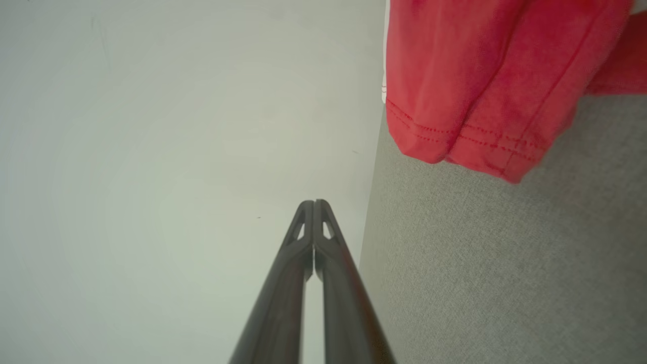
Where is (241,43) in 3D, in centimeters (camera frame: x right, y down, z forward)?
(-15.7, -30.2, 46.8)

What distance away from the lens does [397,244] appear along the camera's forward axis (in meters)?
0.326

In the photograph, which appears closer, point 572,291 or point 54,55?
point 572,291

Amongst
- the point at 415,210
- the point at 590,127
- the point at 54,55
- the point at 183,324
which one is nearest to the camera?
the point at 590,127

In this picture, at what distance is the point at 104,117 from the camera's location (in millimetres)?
507

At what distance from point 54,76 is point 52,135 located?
118 mm

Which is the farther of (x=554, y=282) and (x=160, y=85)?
(x=160, y=85)

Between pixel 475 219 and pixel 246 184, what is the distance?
20.42 inches

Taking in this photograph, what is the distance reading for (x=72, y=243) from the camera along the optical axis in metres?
0.581

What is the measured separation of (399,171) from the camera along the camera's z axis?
328 millimetres

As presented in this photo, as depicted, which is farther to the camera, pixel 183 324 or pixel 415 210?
pixel 183 324

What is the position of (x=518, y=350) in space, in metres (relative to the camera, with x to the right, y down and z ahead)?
(0.123, 0.095, 0.150)

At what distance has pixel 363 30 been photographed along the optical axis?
468 millimetres

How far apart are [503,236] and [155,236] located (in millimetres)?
734

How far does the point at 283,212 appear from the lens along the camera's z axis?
0.643 metres

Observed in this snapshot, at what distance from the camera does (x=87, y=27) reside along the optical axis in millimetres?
435

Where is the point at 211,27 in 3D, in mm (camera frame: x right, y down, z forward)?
(-210, -324, 453)

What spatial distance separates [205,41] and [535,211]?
56.7cm

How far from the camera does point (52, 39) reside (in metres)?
0.437

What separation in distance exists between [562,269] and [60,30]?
0.782 meters

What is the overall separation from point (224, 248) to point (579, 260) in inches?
27.75

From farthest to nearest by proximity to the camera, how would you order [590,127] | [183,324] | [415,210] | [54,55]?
[183,324] → [54,55] → [415,210] → [590,127]

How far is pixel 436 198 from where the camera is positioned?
23.4 cm
